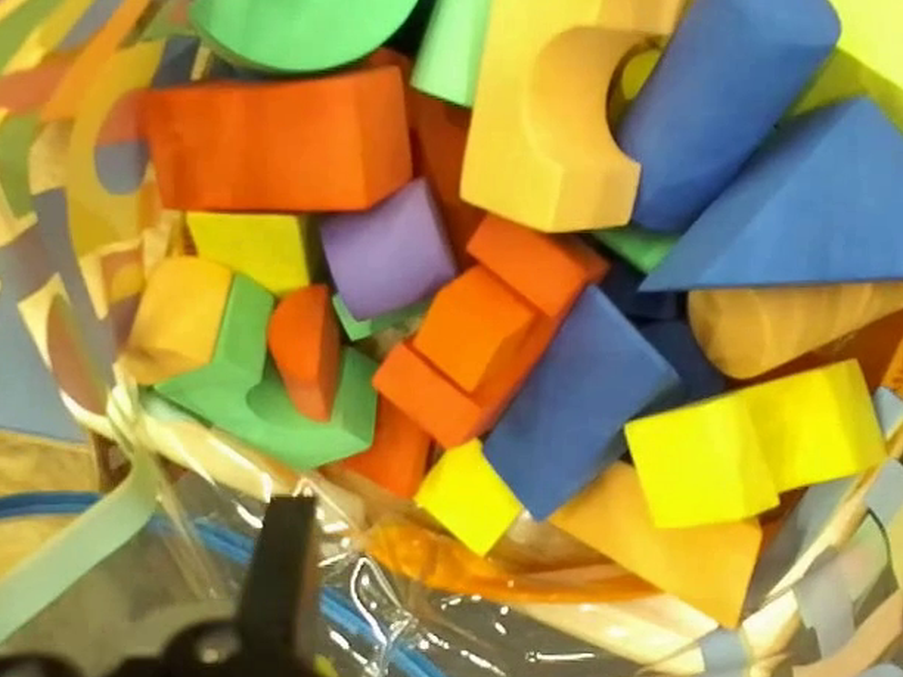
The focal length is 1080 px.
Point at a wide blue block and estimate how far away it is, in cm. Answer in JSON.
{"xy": [599, 379], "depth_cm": 34.7}
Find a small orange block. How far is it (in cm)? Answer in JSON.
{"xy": [304, 328], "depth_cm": 36.8}
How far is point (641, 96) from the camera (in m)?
0.32
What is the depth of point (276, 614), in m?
0.12
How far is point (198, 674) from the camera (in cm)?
10.9
